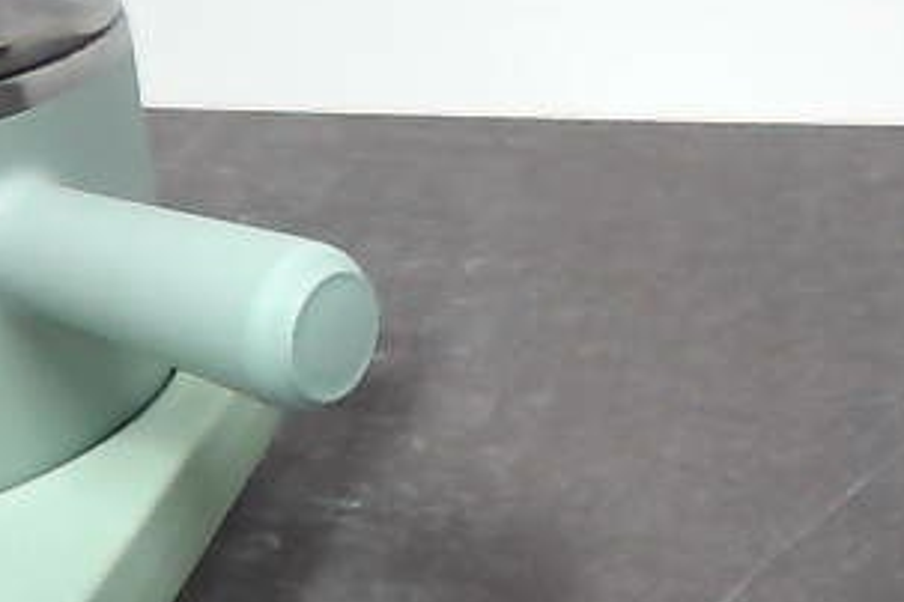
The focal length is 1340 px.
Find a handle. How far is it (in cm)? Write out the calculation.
Pixel: (267, 311)
Edge pixels: (152, 353), (197, 217)
Apparent size = sqrt((197 - 152)^2 + (353 - 217)^2) = 143 px
True size: about 2.8 cm
Depth = focal length * true size / apparent size = 1340 * 2.8 / 143 = 26.2 cm
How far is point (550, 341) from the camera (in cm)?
49.7
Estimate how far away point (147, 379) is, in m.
0.33
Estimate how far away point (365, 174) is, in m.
0.66
